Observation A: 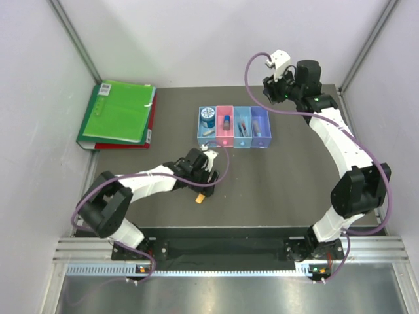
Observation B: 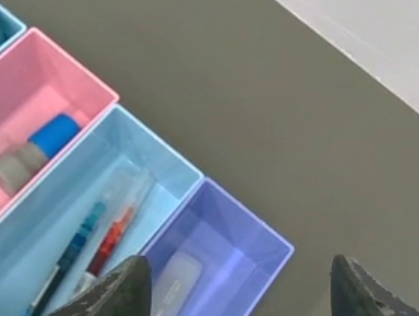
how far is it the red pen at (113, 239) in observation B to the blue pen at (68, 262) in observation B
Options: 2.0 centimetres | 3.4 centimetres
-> 3.4 centimetres
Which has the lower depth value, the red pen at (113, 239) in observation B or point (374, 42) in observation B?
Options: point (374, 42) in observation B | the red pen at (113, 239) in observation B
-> the red pen at (113, 239) in observation B
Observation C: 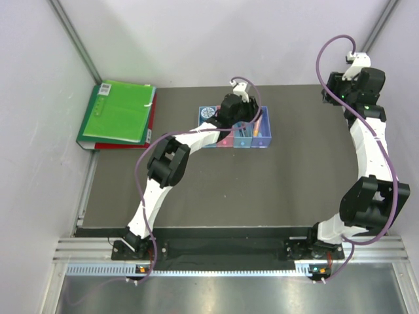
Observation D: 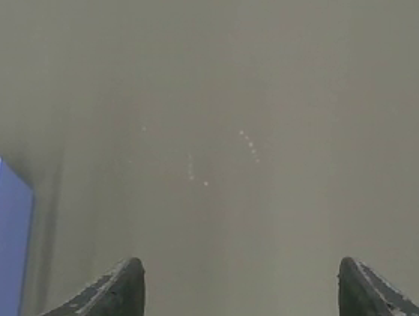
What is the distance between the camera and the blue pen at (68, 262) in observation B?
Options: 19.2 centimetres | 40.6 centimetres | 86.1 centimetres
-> 40.6 centimetres
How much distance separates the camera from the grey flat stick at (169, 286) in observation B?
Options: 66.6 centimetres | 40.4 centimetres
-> 40.4 centimetres
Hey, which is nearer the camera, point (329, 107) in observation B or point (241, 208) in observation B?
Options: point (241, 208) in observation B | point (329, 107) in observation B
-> point (241, 208) in observation B
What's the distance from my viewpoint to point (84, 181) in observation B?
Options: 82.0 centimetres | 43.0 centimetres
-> 43.0 centimetres
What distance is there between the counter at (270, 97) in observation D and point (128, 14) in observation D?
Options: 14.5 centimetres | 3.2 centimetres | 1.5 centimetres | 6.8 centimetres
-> 14.5 centimetres
